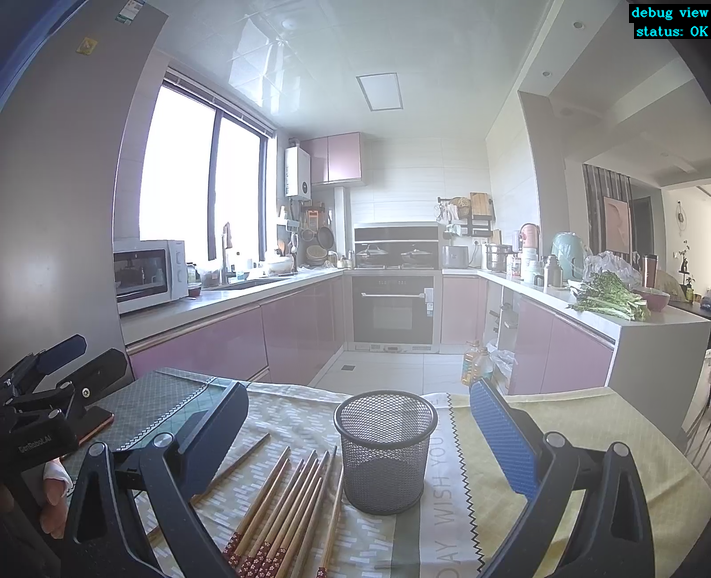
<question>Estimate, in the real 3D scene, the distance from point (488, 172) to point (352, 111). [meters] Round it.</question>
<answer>1.5</answer>
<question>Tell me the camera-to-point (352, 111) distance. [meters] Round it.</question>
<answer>2.0</answer>
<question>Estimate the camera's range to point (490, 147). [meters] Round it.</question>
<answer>2.2</answer>
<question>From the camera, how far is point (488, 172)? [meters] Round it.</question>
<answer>2.4</answer>
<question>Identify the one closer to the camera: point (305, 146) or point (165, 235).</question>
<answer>point (165, 235)</answer>
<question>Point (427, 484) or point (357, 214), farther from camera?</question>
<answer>point (357, 214)</answer>
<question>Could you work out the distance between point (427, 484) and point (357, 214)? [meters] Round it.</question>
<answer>2.9</answer>
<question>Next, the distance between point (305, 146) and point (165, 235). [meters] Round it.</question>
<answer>1.9</answer>
